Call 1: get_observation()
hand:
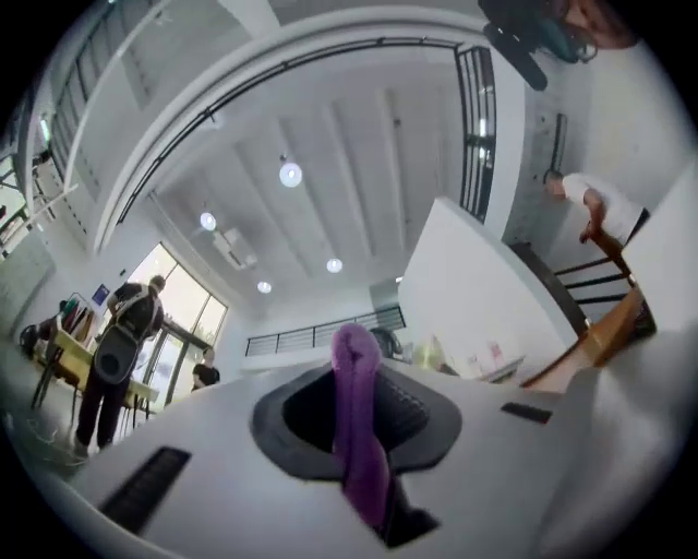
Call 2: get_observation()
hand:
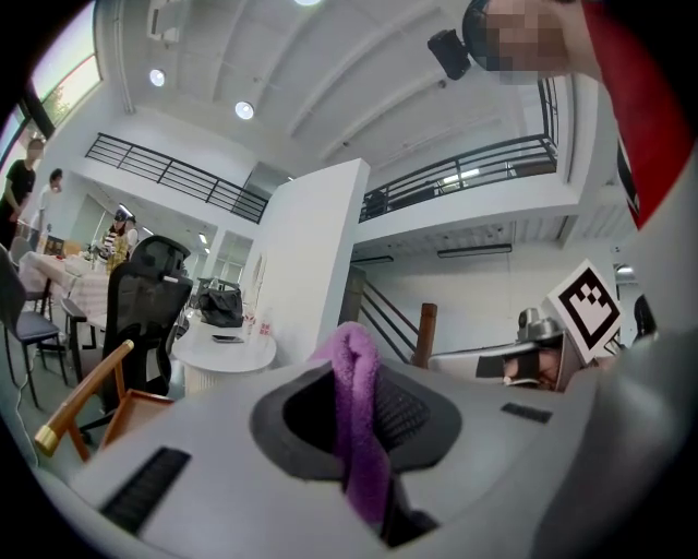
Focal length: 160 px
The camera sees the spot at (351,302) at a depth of 2.9 feet.
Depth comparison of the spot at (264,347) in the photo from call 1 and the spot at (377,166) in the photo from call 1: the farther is the spot at (264,347) in the photo from call 1.
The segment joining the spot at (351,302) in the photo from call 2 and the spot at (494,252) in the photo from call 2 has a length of 8.4 feet.
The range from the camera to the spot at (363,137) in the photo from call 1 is 11.6 feet.
